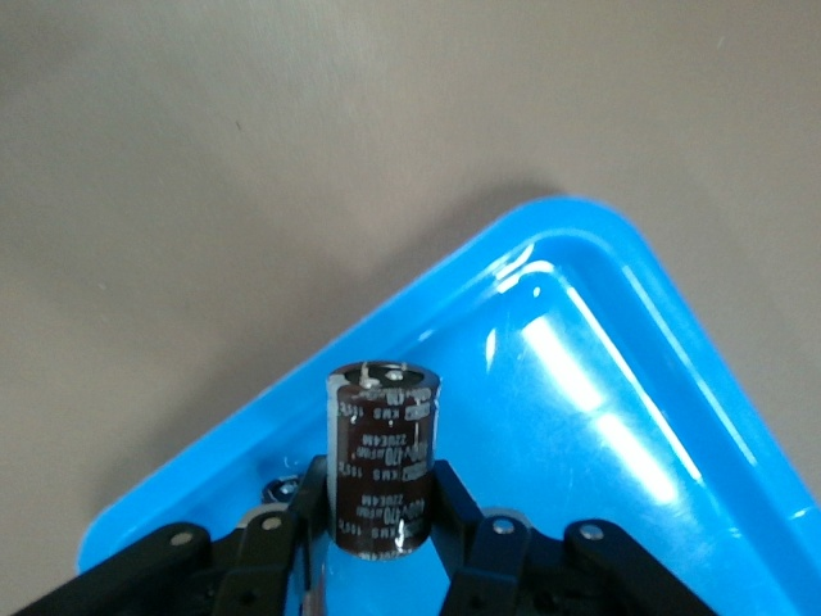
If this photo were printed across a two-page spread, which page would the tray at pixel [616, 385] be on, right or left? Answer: right
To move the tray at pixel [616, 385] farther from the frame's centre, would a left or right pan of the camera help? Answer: left
